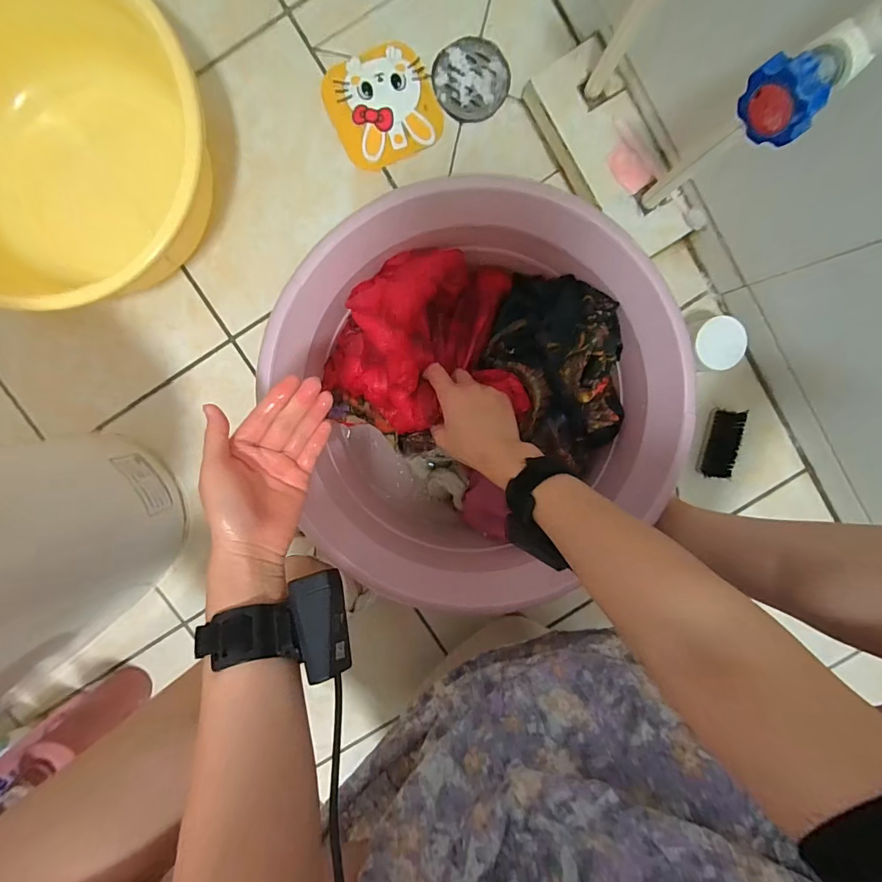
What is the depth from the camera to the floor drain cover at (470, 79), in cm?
58.9
